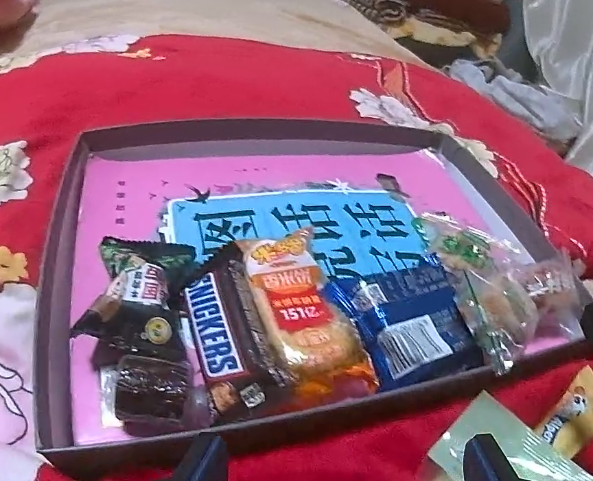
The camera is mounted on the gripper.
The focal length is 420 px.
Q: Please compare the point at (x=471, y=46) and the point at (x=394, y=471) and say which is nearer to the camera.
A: point at (x=394, y=471)
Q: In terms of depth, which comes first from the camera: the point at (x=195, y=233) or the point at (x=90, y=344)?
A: point at (x=90, y=344)
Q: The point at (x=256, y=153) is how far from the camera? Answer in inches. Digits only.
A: 12.7
